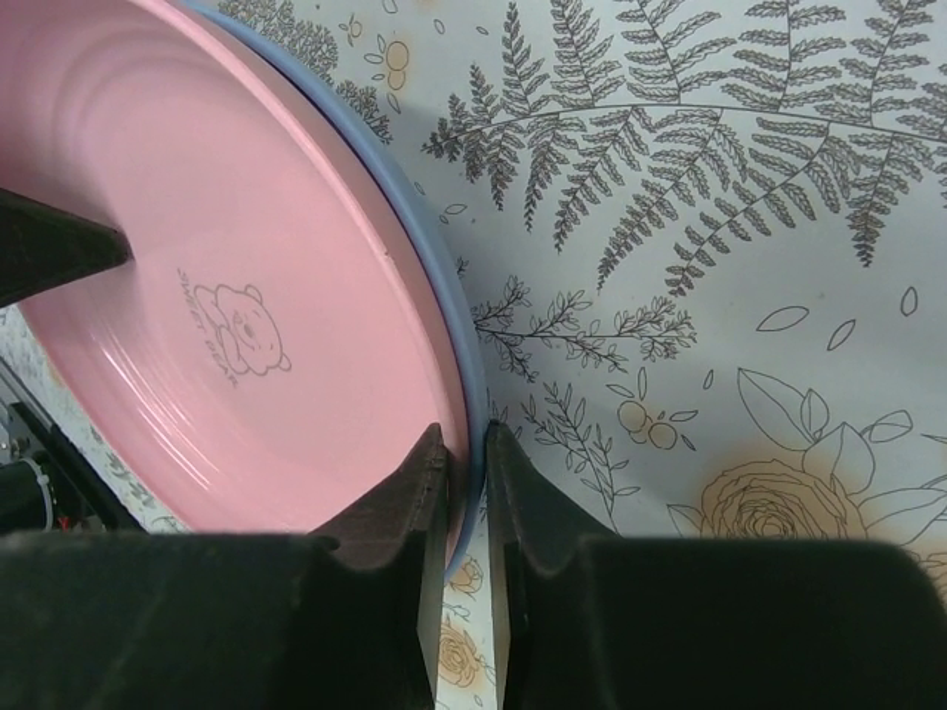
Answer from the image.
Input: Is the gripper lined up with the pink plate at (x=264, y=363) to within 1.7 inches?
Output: No
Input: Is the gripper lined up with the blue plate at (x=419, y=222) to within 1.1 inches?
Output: No
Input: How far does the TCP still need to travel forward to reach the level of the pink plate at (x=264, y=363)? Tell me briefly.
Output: The gripper's remaining advance to be level with the pink plate at (x=264, y=363) is 1.5 inches.
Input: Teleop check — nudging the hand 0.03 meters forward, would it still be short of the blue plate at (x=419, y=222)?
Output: No
